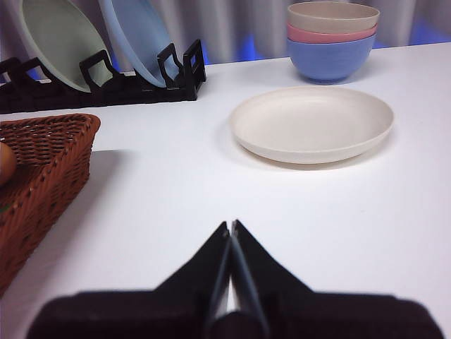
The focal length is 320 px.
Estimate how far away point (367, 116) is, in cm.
41.5
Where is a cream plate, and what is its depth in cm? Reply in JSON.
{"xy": [313, 123], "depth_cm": 43.8}
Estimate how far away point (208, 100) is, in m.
0.567
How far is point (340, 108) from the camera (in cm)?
45.6
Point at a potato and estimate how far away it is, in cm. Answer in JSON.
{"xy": [6, 164], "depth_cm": 33.2}
